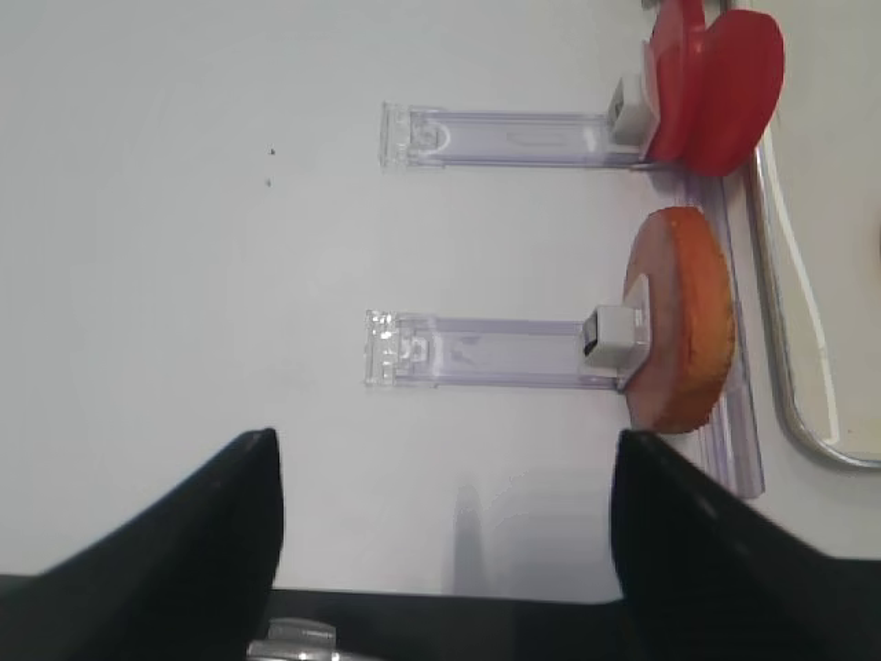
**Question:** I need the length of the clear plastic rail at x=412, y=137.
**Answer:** 13.1cm

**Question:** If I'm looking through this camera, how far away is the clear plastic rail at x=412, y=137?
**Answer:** 38.6cm

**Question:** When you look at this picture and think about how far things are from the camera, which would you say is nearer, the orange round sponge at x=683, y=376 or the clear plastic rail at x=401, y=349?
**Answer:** the orange round sponge

